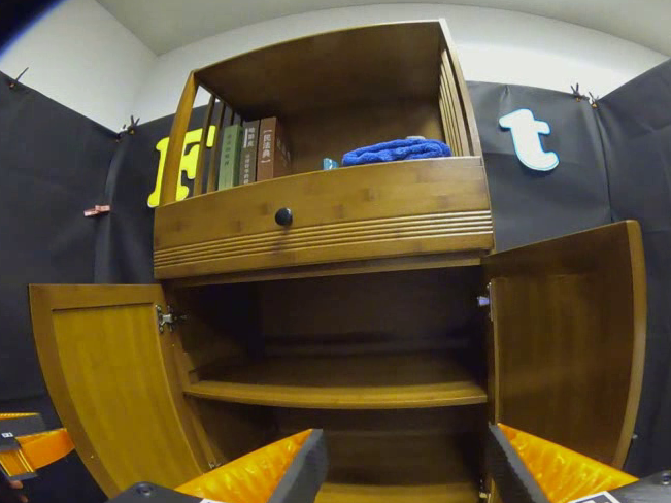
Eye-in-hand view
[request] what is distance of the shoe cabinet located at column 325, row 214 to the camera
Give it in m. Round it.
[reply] approximately 0.42 metres
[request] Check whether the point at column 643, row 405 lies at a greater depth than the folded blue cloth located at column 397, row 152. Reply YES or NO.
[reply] YES
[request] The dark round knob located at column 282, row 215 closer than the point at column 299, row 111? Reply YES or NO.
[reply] YES
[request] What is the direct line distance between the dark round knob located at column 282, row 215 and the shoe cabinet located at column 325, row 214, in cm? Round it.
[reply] approximately 5 centimetres
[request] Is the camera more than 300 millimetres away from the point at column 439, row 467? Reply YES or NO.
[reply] YES
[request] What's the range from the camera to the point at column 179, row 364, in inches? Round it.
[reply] approximately 20 inches
